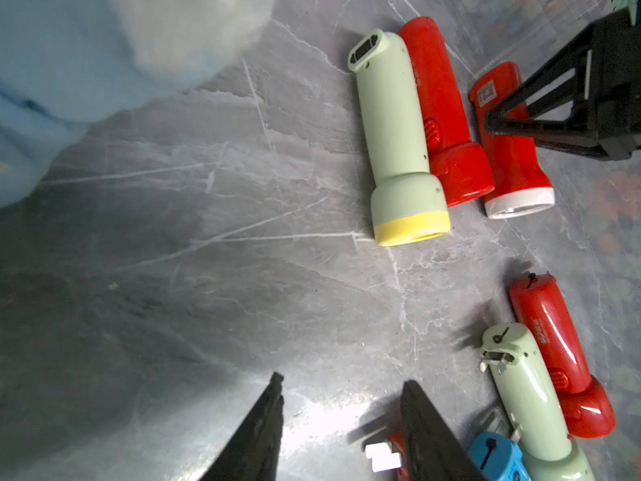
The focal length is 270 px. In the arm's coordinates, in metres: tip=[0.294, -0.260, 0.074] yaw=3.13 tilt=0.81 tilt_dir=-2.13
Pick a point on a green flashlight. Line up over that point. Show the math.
Green flashlight: at (525, 383)
Going straight down, the gripper lands at: (295, 361)
Gap right in the image ≈ 0.158 m
Gap up in the image ≈ -0.025 m
Image right, in the arm's axes = (cos(yaw), sin(yaw)) = (cos(3.13), sin(3.13)) = (-1.000, 0.012)
Image up, in the arm's axes = (-sin(yaw), cos(yaw)) = (-0.012, -1.000)
Move = gap right × image right + gap up × image up = 0.158 × (-1.000, 0.012) + (-0.025) × (-0.012, -1.000) = (-0.158, 0.027) m
New position = tip + move = (0.294, -0.260) + (-0.158, 0.027) = (0.136, -0.233) m
Distance to move = √((-0.158)² + 0.027²) = 0.160 m
Lined up to begin with (within 0.02 m)? 0.160 ≥ 0.02, so no
